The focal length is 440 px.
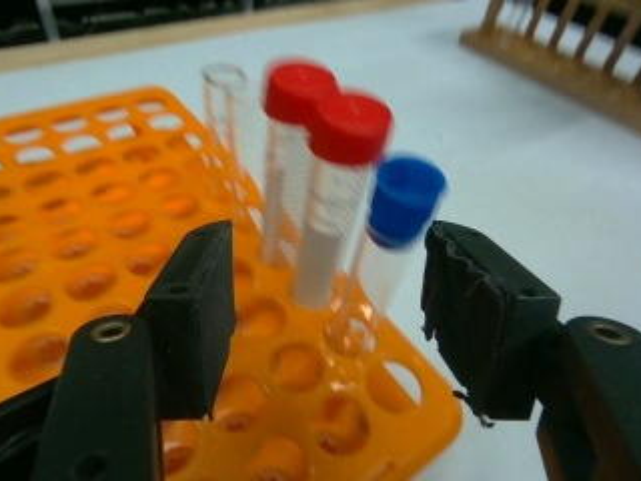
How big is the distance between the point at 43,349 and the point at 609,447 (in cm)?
15.0

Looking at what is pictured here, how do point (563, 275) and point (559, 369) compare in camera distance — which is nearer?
point (559, 369)

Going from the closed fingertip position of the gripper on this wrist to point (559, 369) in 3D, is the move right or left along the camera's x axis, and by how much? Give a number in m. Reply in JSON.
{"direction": "right", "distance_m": 0.037}

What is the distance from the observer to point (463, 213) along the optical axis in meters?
0.286

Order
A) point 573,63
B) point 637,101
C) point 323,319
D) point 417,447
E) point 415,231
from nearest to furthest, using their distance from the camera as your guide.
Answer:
point 415,231
point 417,447
point 323,319
point 637,101
point 573,63

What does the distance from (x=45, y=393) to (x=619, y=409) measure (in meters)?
0.080

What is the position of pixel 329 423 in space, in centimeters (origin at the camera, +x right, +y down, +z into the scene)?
(0.3, 5.6, 13.3)

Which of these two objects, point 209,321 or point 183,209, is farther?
point 183,209

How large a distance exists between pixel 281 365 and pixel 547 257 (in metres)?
0.194

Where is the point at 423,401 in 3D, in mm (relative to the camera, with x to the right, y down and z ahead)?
(32, 51, 140)

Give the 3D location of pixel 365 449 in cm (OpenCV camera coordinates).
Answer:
(1.3, 6.0, 12.6)

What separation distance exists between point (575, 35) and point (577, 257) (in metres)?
0.410

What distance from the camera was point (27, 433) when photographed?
6.1cm

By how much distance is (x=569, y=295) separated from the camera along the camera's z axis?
24.7 cm

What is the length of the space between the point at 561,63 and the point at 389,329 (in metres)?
0.419

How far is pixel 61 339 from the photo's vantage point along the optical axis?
138 mm

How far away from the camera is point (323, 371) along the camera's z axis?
0.143 metres

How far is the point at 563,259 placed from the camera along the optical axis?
26.8 centimetres

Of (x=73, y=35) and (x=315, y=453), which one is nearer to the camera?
(x=315, y=453)

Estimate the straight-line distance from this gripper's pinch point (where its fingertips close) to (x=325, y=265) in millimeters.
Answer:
27

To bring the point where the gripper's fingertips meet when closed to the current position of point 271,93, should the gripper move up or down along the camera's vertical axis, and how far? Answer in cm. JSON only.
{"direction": "up", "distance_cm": 4.9}

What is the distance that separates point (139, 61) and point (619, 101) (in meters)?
0.429

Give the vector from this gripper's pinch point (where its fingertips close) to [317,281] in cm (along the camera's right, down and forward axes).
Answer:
(-0.3, 0.6, 3.4)

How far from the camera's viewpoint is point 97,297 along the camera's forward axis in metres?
0.152

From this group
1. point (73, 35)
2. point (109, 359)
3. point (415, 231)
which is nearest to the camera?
point (109, 359)

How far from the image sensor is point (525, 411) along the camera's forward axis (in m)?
0.083

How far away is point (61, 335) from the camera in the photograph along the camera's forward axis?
13.8 cm
